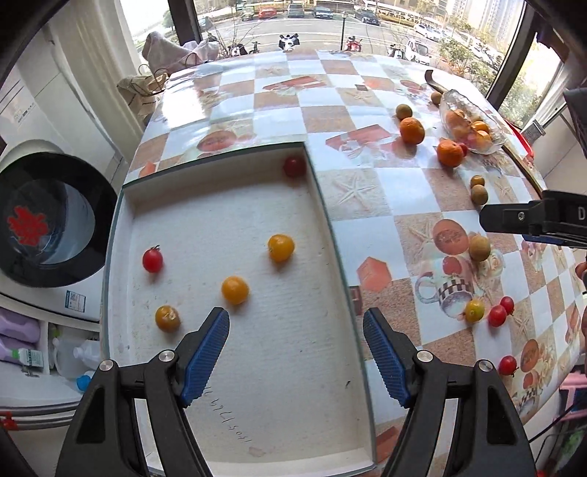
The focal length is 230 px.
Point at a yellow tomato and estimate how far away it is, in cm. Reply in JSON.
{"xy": [282, 246], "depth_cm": 17.8}
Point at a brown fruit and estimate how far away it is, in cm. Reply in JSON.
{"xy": [480, 247], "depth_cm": 17.5}
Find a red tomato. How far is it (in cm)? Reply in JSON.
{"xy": [151, 257], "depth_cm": 17.5}
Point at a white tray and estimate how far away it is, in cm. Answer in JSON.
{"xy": [288, 379], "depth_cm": 15.5}
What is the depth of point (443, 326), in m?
0.169
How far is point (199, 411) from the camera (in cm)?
14.2
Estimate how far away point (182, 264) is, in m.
0.190
